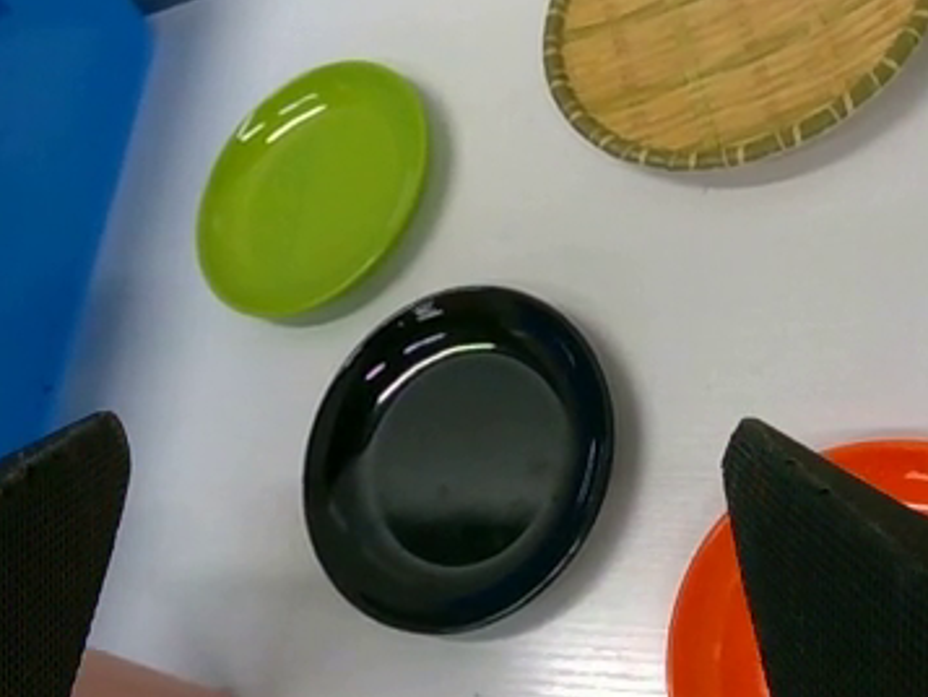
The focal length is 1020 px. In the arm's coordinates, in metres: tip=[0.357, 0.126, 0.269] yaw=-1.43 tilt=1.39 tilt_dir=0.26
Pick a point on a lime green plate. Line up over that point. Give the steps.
Lime green plate: pixel (315, 185)
Spot straight below the gripper: (835, 669)
Gap right in the picture ≈ -0.229 m
Gap up in the picture ≈ 0.262 m
Picture right, in the arm's axes = (cos(yaw), sin(yaw)) = (cos(-1.43), sin(-1.43)) = (0.140, -0.990)
Picture up, in the arm's axes = (-sin(yaw), cos(yaw)) = (0.990, 0.140)
Move = gap right * picture right + gap up * picture up = -0.229 * (0.140, -0.990) + 0.262 * (0.990, 0.140) = (0.227, 0.263) m
New position = tip + move = (0.357, 0.126) + (0.227, 0.263) = (0.584, 0.389) m
Length of the move = sqrt(0.227^2 + 0.263^2) = 0.347 m
Lined up already (within 0.02 m)? 0.347 >= 0.02, so no
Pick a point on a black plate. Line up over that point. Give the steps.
Black plate: pixel (458, 448)
Spot straight below the gripper: (835, 669)
Gap right in the picture ≈ -0.141 m
Gap up in the picture ≈ 0.100 m
Picture right, in the arm's axes = (cos(yaw), sin(yaw)) = (cos(-1.43), sin(-1.43)) = (0.140, -0.990)
Picture up, in the arm's axes = (-sin(yaw), cos(yaw)) = (0.990, 0.140)
Move = gap right * picture right + gap up * picture up = -0.141 * (0.140, -0.990) + 0.100 * (0.990, 0.140) = (0.079, 0.154) m
New position = tip + move = (0.357, 0.126) + (0.079, 0.154) = (0.436, 0.280) m
Length of the move = sqrt(0.079^2 + 0.154^2) = 0.173 m
Lined up already (within 0.02 m)? 0.173 >= 0.02, so no
